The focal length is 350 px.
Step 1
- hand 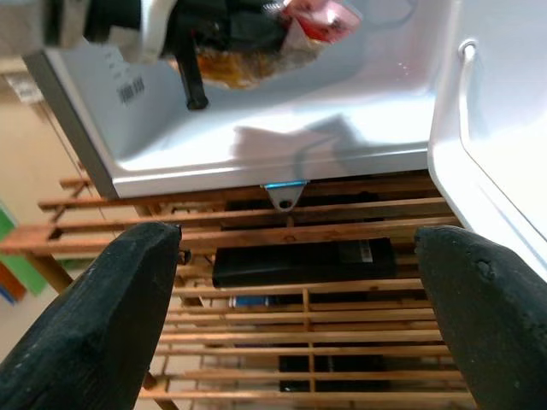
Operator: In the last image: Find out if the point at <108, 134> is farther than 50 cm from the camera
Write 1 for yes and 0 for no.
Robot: 0
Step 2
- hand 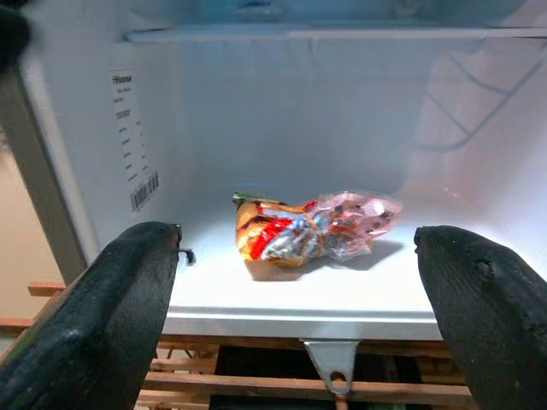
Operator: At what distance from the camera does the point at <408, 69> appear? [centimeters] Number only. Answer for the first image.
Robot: 42.6
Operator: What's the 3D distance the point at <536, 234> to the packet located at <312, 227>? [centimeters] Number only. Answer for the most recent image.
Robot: 18.3
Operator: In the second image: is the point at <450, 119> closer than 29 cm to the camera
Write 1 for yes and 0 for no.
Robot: 0
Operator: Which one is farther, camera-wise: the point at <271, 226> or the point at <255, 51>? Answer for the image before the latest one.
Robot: point at <271, 226>
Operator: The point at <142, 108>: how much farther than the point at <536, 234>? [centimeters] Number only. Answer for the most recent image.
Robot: 4.5
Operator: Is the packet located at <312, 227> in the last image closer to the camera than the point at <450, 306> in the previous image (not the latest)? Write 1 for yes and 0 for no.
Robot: 0
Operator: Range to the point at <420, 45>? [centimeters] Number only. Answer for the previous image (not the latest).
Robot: 41.1
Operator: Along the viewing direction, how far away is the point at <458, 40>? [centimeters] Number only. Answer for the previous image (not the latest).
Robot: 19.5
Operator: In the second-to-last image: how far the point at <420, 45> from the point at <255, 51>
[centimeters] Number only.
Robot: 27.0
